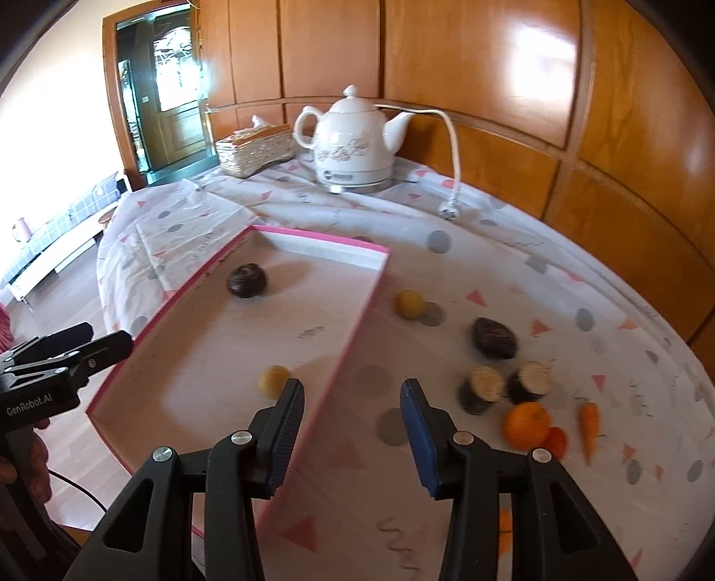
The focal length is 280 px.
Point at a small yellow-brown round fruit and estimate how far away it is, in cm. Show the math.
Pixel: (408, 301)
Opposite edges: (394, 304), (424, 304)
Size in pixels = 424 - 394 = 30 px
Actual size ~ 2.8 cm
Depth = focal length * actual size / size in pixels = 280 * 2.8 / 30 = 26.1 cm
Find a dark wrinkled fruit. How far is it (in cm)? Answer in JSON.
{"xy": [246, 281], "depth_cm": 26.1}
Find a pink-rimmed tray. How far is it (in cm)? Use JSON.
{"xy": [184, 390], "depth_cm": 20.2}
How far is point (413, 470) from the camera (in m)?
0.17
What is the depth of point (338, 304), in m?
0.27
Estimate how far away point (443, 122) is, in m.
0.40
